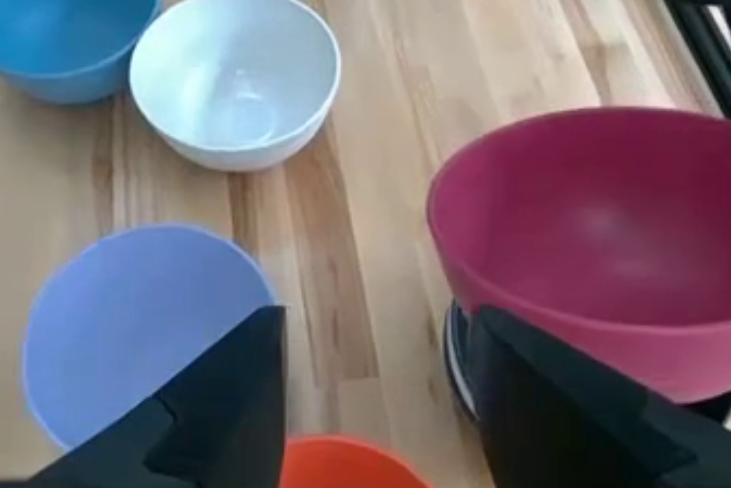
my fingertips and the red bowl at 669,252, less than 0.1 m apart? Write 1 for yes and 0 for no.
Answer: 0
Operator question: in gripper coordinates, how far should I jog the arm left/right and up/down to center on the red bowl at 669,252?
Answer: right by 0.150 m, down by 0.073 m
